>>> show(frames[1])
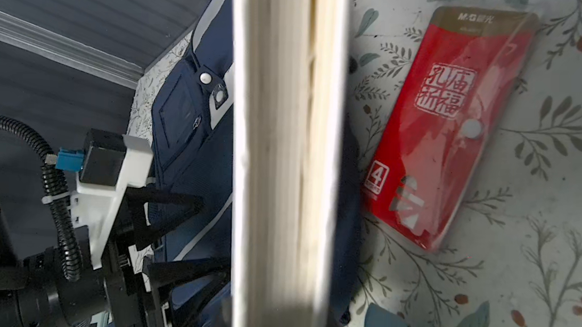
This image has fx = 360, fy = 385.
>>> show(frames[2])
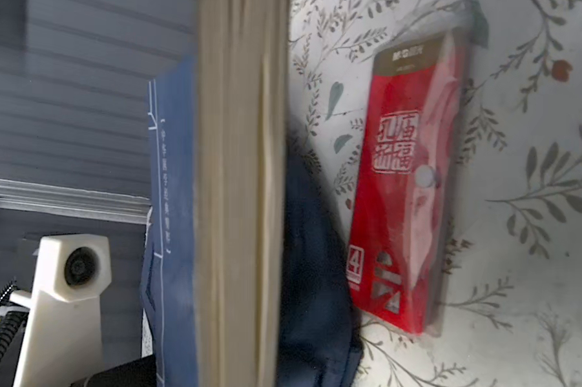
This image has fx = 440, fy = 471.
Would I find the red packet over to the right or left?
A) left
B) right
B) right
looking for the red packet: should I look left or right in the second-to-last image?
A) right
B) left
A) right
